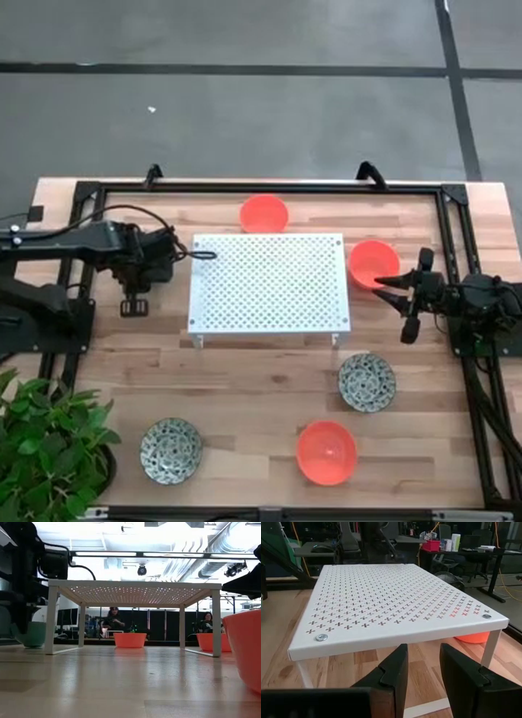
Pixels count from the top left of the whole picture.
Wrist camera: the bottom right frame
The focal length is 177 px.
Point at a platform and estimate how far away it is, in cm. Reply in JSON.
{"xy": [395, 599], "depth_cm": 23.5}
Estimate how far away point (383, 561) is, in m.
0.491
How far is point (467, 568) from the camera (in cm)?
351.3
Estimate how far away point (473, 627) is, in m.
0.184
